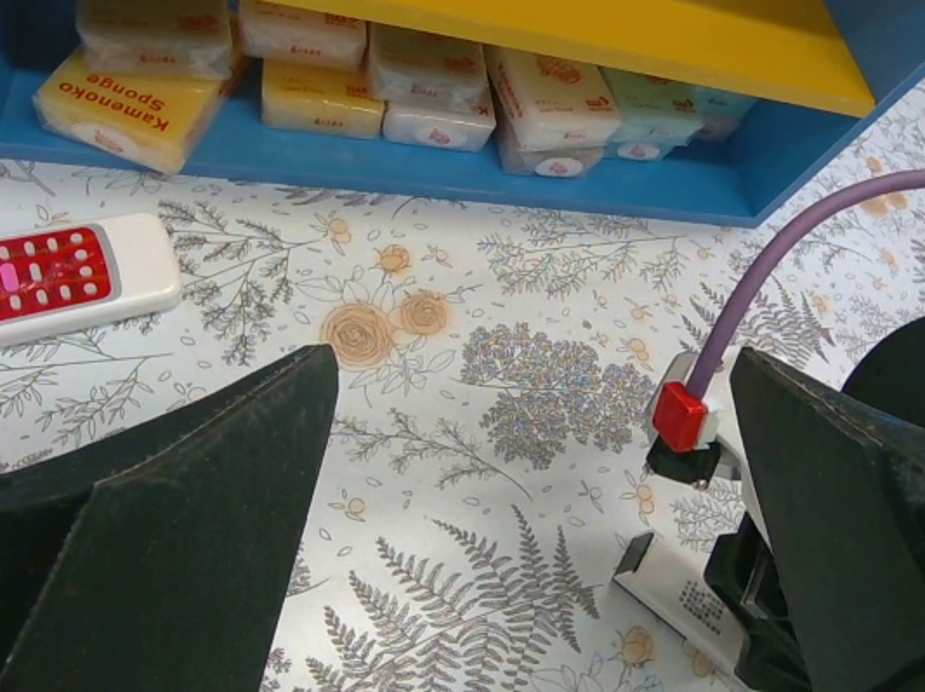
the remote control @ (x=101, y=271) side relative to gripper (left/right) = Left
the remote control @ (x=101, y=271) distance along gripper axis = 128 mm
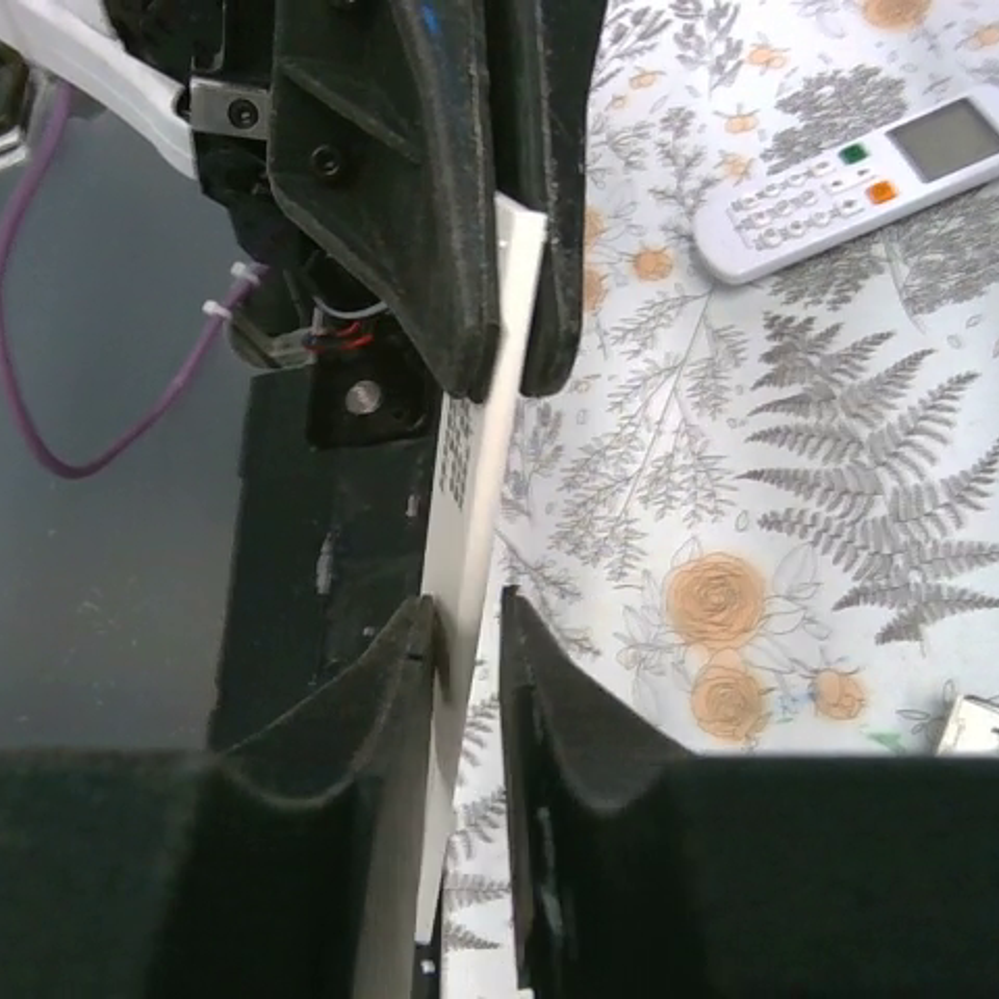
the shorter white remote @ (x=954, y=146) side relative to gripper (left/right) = Right
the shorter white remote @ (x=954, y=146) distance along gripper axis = 264 mm
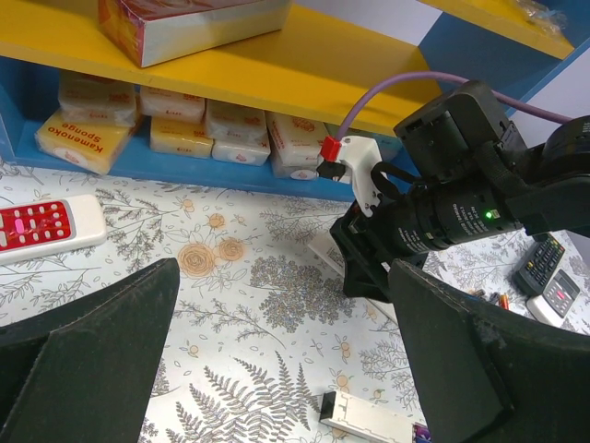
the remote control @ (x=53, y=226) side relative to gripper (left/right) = Left
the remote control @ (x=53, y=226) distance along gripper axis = 126 mm
